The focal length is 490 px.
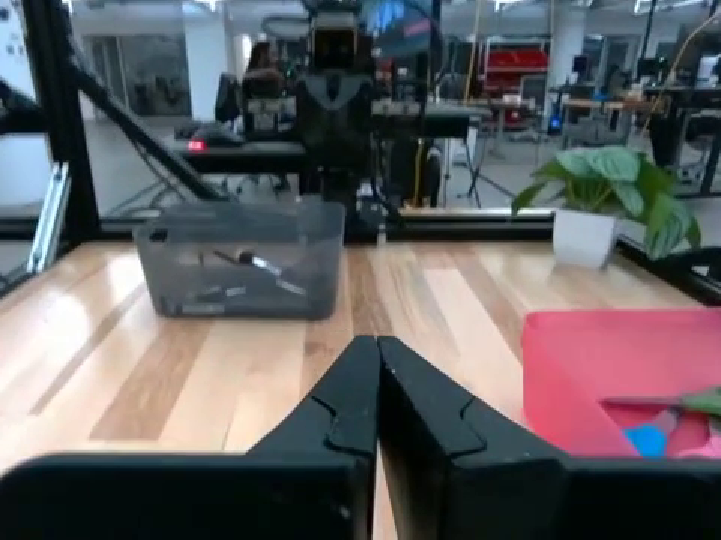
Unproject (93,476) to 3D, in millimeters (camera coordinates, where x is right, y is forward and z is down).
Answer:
(-19, 34, 15)

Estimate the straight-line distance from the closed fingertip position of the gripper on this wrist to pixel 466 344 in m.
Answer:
0.337

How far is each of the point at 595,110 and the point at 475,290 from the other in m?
4.842

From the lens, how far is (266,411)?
33.4cm

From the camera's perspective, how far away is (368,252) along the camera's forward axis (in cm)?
64.8

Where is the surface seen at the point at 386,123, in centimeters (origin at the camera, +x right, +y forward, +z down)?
(2.7, 51.4, -15.3)

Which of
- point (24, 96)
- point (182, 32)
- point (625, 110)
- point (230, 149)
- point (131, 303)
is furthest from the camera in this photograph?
point (625, 110)

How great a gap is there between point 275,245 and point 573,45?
4.883 meters

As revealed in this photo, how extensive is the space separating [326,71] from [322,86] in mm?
32

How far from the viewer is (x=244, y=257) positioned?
0.444m

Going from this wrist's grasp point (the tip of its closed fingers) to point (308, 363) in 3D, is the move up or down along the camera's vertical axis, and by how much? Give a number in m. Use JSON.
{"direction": "down", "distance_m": 0.057}

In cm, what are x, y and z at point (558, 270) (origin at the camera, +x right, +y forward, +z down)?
(23.7, 60.4, 0.1)

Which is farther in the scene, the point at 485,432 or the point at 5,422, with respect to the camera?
the point at 5,422

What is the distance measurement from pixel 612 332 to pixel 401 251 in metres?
0.342

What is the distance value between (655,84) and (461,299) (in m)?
5.025

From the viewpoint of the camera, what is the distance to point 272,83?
0.497 m

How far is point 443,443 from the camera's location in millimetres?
62

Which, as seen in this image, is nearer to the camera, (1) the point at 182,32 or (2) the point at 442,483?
(2) the point at 442,483

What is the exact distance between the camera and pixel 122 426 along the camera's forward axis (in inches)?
12.31

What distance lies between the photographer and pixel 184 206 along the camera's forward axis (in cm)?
55.2

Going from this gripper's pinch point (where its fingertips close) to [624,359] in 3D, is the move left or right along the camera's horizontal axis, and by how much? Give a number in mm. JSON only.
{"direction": "right", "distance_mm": 180}

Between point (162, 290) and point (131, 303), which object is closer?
point (162, 290)

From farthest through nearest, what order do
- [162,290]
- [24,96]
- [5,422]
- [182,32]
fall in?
1. [182,32]
2. [24,96]
3. [162,290]
4. [5,422]

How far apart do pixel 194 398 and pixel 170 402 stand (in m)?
0.017

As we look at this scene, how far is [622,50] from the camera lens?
14.784 ft

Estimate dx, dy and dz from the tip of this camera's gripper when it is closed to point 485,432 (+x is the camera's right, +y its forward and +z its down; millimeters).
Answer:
(13, -45, 2)

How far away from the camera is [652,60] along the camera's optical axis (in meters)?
4.499
